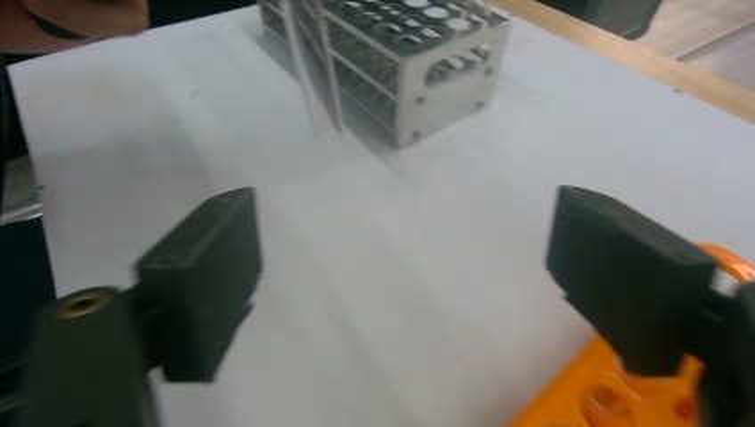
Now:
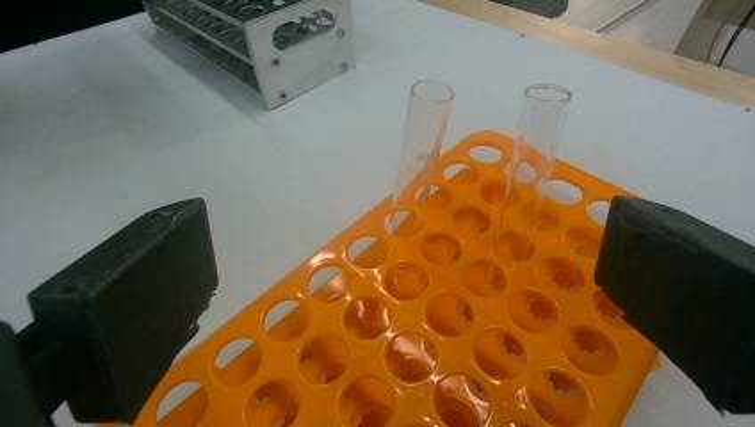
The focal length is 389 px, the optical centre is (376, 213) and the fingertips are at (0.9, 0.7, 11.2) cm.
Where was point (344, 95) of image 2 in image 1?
[481, 141]
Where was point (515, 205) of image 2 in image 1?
out of view
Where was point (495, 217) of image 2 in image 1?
out of view
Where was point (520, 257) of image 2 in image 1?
out of view
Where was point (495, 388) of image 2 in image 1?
out of view
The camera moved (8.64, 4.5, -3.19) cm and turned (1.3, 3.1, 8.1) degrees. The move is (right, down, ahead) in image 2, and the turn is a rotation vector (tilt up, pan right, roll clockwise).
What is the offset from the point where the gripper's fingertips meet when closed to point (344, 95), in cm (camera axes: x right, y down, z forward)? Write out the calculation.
Same point in image 1: (481, 141)
Lens distortion: small
Corrected for the turn = (481, 141) rotated by (-1.3, -3.1, -8.1) degrees = (448, 139)
Parallax in x = 448 - 344 = 104 px
Pixels from centre = 448 - 376 = 72 px
Depth = (focal length * move right - pixels from centre * move ahead) / parallax = (389 * 8.64 - 72 * (-3.19)) / 104 = (3360.96 - (-229.68)) / 104 = 3590.64 / 104 = 34.5 cm
Right of the camera = (x - centre x) * depth / focal length = (344 - 376) * 34.5 / 389 = -2.8 cm
Down from the camera = (y - centre y) * depth / focal length = (95 - 213) * 34.5 / 389 = -10.5 cm
Offset = (right, down, depth) - fingertips = (-2.8, -10.5, 34.5) - (0.9, 0.7, 11.2) = (-3.7, -11.2, 23.3) cm
If I closed now, would that point be between the fingertips? no
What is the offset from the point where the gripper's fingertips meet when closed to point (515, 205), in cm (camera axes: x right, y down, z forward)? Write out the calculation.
Same point in image 1: out of view, so can't triangulate
Depth ≈ 15.4 cm
Right of the camera = (x - centre x) * depth / focal length = (515 - 376) * 15.4 / 389 = 5.5 cm
Down from the camera = (y - centre y) * depth / focal length = (205 - 213) * 15.4 / 389 = -0.3 cm
Offset = (right, down, depth) - fingertips = (5.5, -0.3, 15.4) - (0.9, 0.7, 11.2) = (4.6, -1.0, 4.2) cm
If I closed now, would that point be between the fingertips? no
